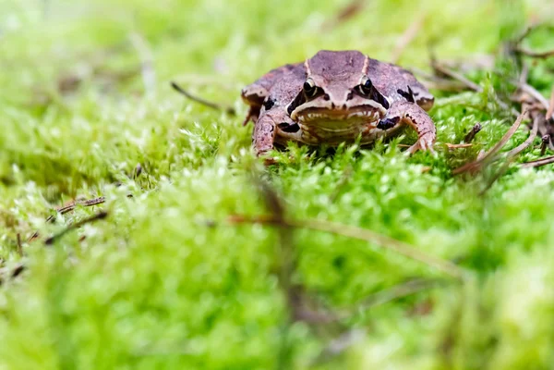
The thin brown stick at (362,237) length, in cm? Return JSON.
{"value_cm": 4.4}
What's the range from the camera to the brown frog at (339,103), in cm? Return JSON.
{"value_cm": 15.2}
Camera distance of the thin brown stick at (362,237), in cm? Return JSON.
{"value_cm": 12.4}
